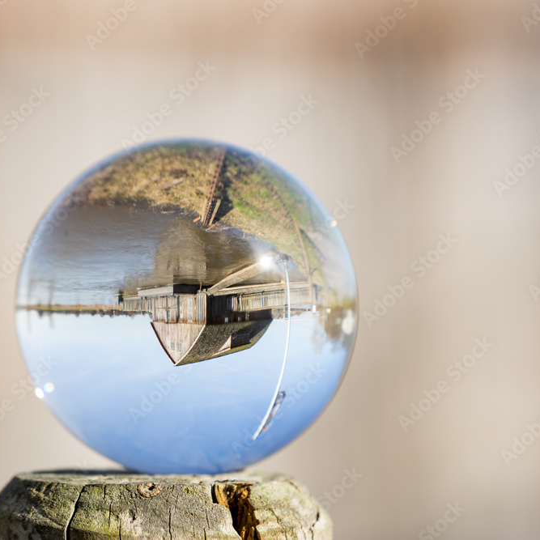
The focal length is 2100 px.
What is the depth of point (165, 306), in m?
0.43
